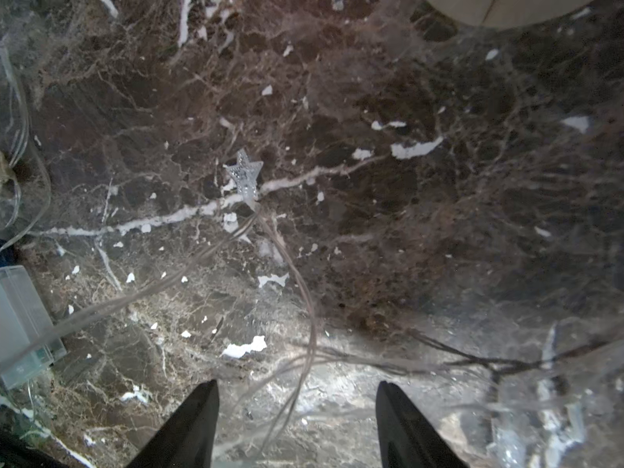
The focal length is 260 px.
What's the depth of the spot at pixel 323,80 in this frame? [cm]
About 13.1 cm.
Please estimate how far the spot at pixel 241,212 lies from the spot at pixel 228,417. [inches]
About 4.7 in.
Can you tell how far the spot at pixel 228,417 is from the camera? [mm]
About 160 mm.
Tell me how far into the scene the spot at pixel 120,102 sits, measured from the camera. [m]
About 0.165 m.
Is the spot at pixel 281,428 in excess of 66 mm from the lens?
Yes.
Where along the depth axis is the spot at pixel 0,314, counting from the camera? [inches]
About 7.2 in.
